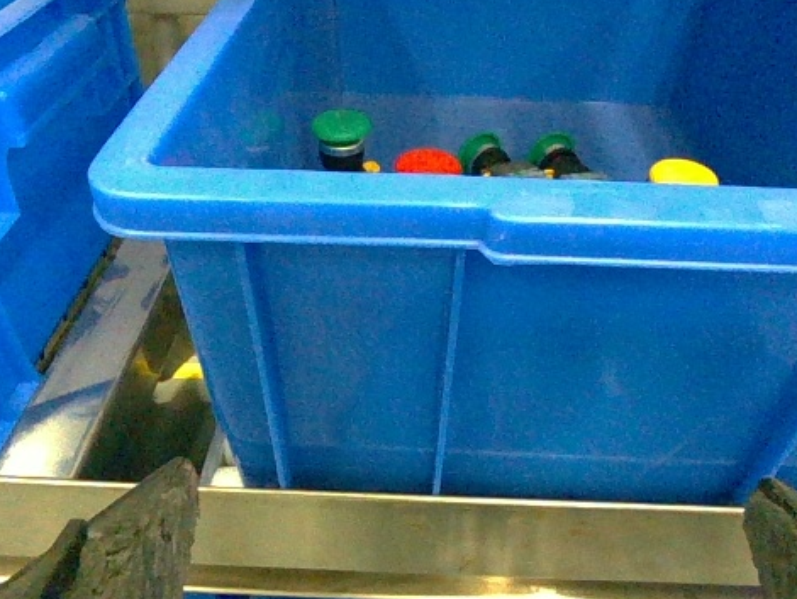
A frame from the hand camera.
Robot: what's my move to the ribbed blue neighbour crate @ <0, 73> in my own frame, on all axes in m? Answer in a sentence. -> It's 0.197 metres left, 0.020 metres up and 0.256 metres forward.
